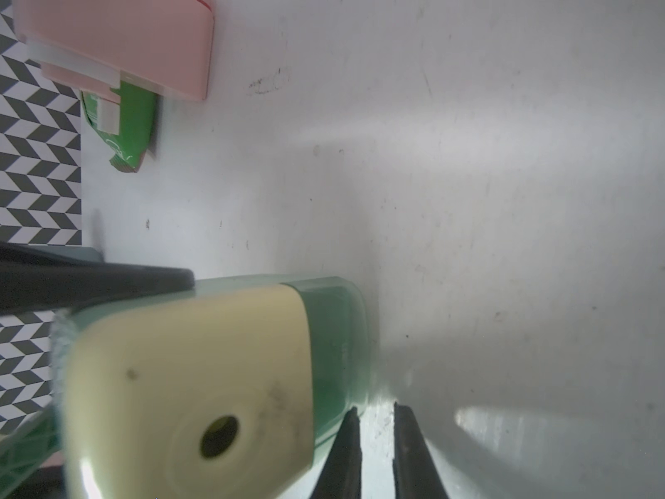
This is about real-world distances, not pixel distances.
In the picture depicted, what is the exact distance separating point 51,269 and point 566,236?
13.2 centimetres

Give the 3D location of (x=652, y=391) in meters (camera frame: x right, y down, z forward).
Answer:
(0.072, 0.030, 0.057)

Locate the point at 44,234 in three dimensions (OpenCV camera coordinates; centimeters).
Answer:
(-49.5, -2.4, 51.9)

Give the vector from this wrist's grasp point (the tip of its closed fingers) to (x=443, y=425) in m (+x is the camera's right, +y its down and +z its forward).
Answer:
(0.026, 0.002, -0.003)

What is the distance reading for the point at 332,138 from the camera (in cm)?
11.9

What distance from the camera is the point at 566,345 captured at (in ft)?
0.221

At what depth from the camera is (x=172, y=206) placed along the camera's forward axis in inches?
9.37

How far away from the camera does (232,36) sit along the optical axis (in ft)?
0.572

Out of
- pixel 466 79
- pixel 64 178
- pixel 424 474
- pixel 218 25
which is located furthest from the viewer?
pixel 64 178

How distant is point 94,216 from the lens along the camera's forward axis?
0.432 m

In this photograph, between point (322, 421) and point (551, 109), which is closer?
point (551, 109)

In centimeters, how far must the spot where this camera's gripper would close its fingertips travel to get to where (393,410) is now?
1.0

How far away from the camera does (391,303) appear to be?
101 mm

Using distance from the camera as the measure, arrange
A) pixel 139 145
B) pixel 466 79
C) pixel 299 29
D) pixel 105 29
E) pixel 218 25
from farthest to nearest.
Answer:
1. pixel 139 145
2. pixel 218 25
3. pixel 105 29
4. pixel 299 29
5. pixel 466 79

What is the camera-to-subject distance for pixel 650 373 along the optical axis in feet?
0.187

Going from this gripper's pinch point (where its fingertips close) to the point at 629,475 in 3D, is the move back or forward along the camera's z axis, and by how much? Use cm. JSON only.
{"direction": "back", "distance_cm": 3.3}

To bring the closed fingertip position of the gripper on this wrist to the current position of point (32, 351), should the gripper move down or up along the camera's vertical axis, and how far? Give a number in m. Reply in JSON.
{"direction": "down", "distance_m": 0.117}

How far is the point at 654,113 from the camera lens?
5.7 cm

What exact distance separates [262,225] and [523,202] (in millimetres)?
119

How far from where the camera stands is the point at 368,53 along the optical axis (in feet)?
0.352

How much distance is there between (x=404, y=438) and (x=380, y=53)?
0.389 feet

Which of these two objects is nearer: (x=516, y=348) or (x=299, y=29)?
(x=516, y=348)

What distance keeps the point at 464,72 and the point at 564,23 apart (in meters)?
0.025

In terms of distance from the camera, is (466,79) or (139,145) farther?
(139,145)

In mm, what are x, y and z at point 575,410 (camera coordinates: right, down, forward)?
(63, 39, 66)

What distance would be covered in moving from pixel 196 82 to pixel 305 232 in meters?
0.135

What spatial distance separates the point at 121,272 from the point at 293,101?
9.7cm
